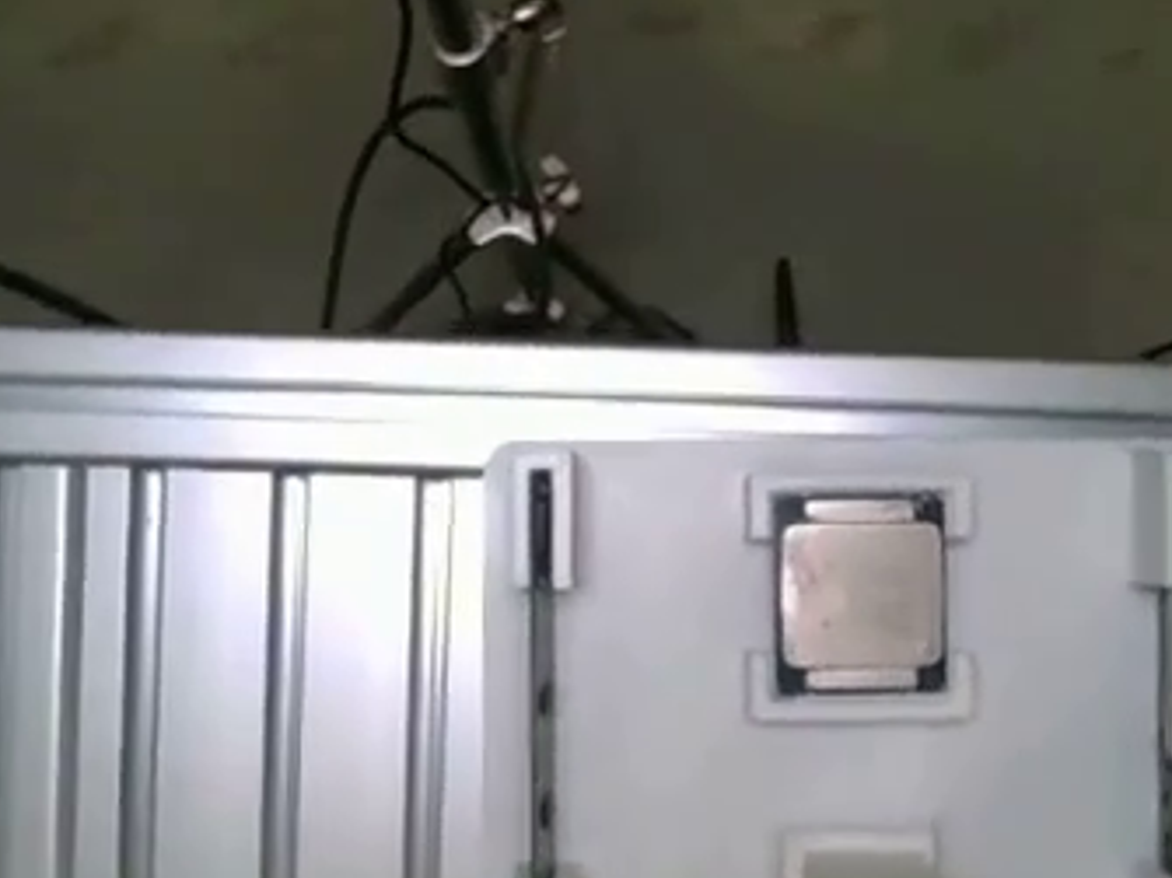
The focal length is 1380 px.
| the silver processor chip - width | 4.2 cm |
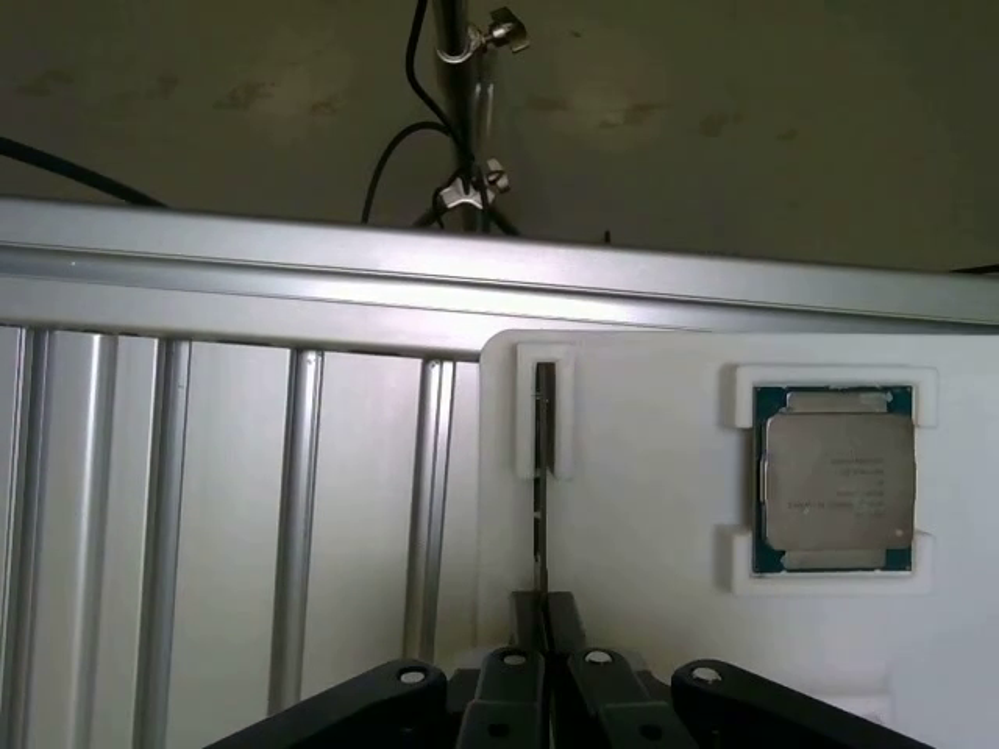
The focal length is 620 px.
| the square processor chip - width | 4.3 cm |
